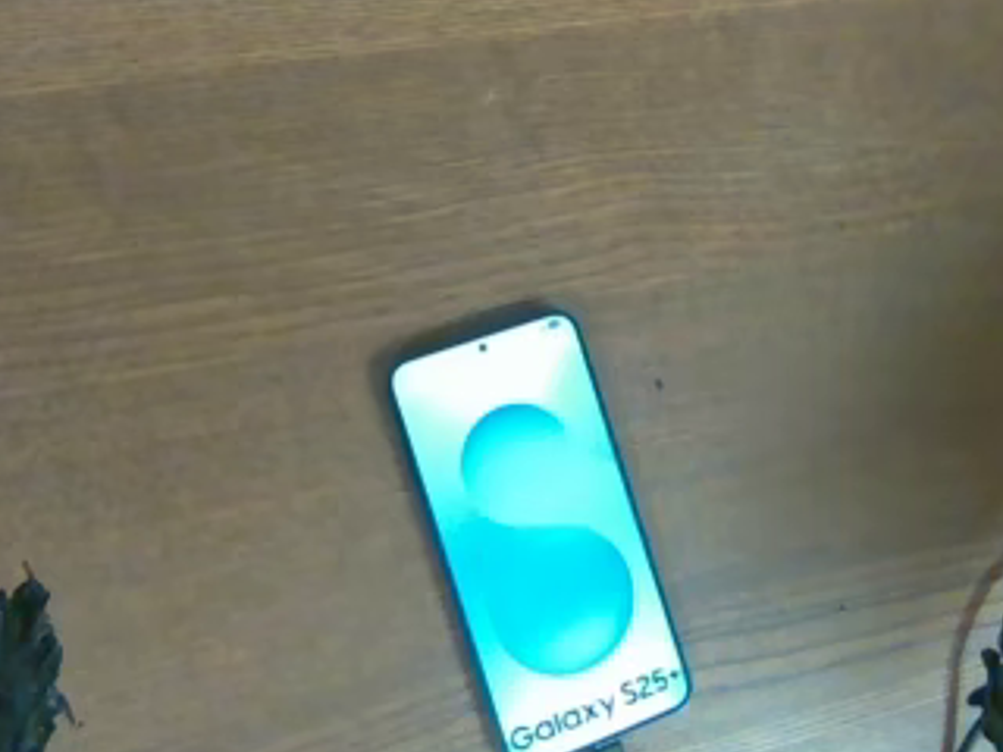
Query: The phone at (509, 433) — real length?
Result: ~157 mm
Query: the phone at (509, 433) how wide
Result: ~74 mm
